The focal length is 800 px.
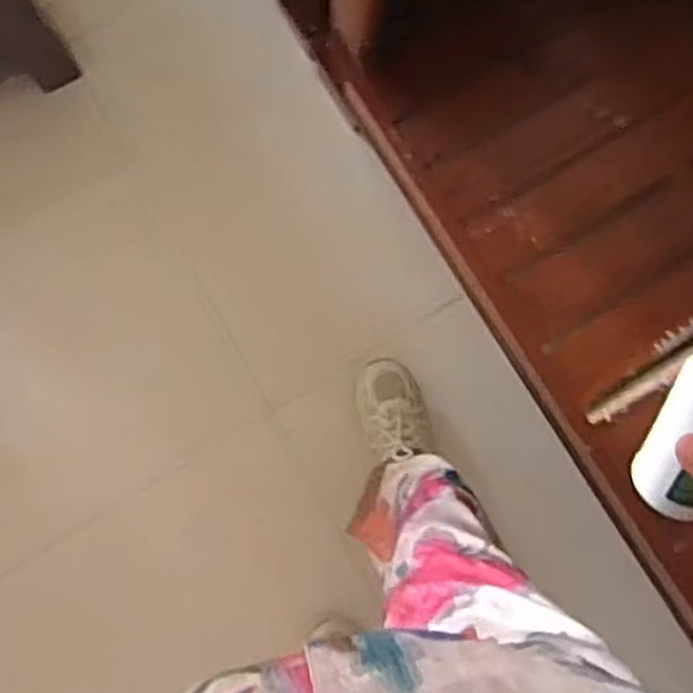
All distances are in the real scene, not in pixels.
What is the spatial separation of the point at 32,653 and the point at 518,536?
82.7 cm

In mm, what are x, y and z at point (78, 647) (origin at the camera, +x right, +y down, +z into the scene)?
(-437, 472, 1416)

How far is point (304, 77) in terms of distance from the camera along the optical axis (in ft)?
4.966

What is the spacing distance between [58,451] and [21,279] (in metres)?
0.310

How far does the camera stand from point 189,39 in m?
1.489

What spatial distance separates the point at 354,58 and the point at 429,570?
33.34 inches

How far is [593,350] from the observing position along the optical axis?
125.5 centimetres

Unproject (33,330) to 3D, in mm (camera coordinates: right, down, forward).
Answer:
(-559, -39, 1448)

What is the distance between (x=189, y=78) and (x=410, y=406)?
0.762 meters

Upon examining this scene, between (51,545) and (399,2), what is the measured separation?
3.519ft

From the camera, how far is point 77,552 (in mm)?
1436

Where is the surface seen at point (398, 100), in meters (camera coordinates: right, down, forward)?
(0.081, -0.396, 1.230)

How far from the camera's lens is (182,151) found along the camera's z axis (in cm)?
153.4

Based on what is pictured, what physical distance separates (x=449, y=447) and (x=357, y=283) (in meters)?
0.352

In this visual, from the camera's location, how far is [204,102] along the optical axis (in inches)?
59.97

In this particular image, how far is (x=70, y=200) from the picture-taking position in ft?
4.830

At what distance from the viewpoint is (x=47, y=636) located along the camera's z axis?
1404 mm

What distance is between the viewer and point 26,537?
1.417 m
